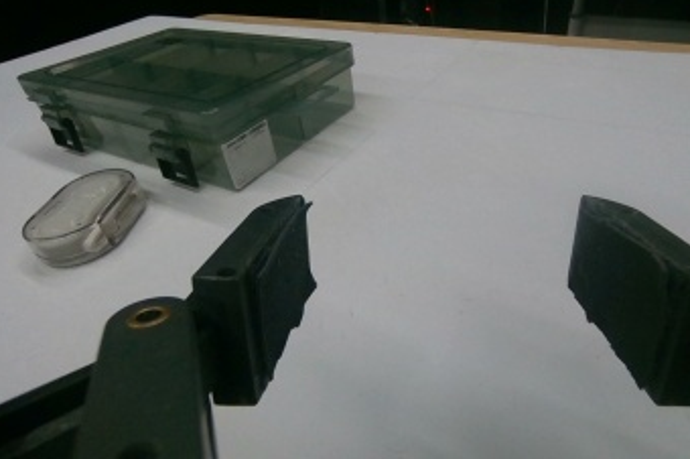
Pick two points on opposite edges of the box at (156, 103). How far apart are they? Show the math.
Physical size ~ 20.5 cm
Endpoints: (28, 93), (333, 119)
Size in pixels = sqrt((333 - 28)**2 + (119 - 93)**2) = 306 px
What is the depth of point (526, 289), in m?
0.183
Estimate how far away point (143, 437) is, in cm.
4.6
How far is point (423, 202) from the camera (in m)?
0.236
